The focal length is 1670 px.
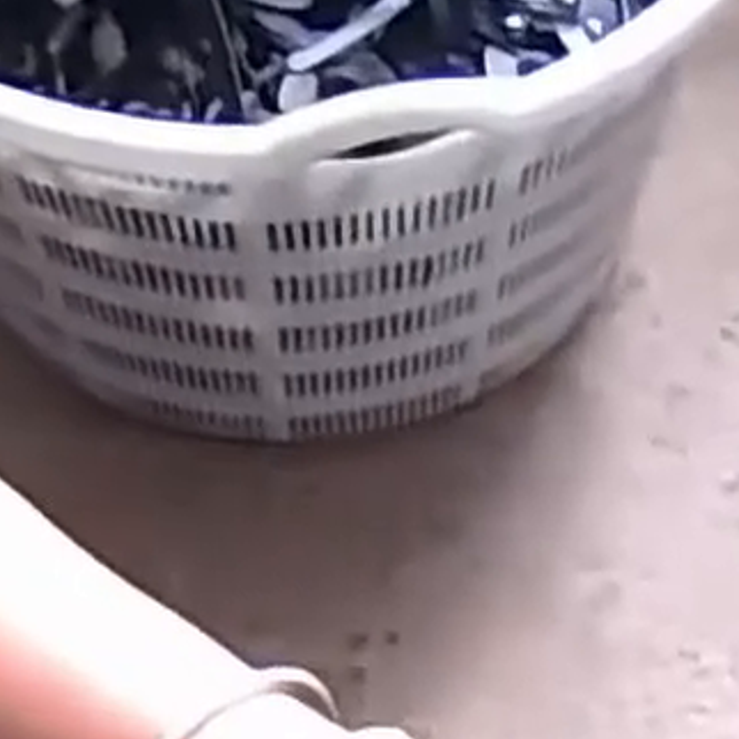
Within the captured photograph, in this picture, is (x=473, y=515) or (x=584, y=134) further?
(x=473, y=515)

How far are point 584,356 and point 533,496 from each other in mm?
116

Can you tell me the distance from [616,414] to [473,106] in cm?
35.6

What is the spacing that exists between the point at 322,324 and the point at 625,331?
27.7 cm

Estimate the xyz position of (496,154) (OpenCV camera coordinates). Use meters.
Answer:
(0.062, -0.105, 0.812)

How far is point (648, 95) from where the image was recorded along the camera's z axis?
2.864 feet

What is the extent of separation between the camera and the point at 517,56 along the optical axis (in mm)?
842

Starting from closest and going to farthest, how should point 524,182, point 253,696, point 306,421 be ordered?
point 253,696
point 524,182
point 306,421

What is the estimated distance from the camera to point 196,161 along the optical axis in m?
0.768

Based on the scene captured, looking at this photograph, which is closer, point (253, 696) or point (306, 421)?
point (253, 696)

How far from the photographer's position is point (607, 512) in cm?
102.8

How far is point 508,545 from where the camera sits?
1.033 m

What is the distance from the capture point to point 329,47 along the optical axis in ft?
2.644

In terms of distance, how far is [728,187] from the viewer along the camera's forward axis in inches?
49.59

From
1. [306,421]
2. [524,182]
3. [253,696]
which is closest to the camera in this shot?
[253,696]

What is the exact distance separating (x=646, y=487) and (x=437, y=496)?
0.132m

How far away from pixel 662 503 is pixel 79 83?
0.427 meters

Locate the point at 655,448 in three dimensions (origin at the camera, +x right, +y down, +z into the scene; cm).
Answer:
(17.8, 4.9, 105.8)

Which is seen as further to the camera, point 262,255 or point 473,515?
point 473,515

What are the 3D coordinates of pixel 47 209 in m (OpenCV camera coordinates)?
(-0.172, -0.085, 0.885)

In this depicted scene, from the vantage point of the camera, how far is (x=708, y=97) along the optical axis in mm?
1238

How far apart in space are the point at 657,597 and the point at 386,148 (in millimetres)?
345

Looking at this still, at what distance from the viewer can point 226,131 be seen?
765 mm
